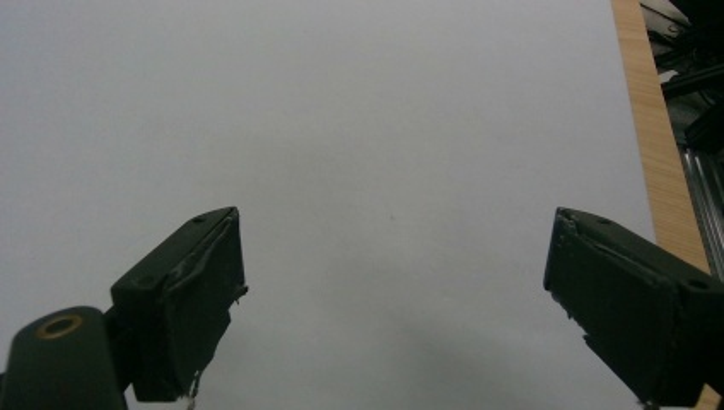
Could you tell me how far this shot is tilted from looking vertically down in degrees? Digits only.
33
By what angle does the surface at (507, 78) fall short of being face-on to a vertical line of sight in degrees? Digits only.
0
